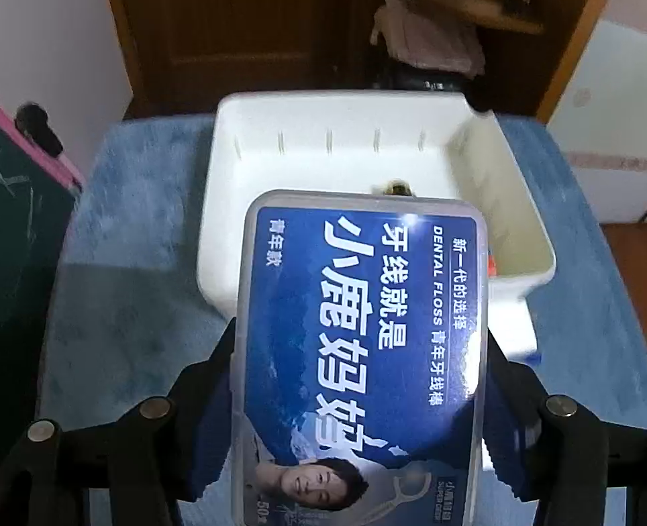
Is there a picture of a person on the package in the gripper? Yes, a smiling person is pictured near the bottom of the label.
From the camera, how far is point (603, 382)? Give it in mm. Around 353 mm.
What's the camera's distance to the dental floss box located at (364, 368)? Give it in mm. 87 mm.
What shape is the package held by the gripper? Rectangular with rounded corners
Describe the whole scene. A black two-fingered gripper holds a clear-edged package of dental floss with a blue label printed in white Chinese text. Behind it, an open white bin sits on a blue surface with a few small items partly hidden inside. Dark brown wooden furniture stands in the background, and part of a dark green board with a pink edge is on the left.
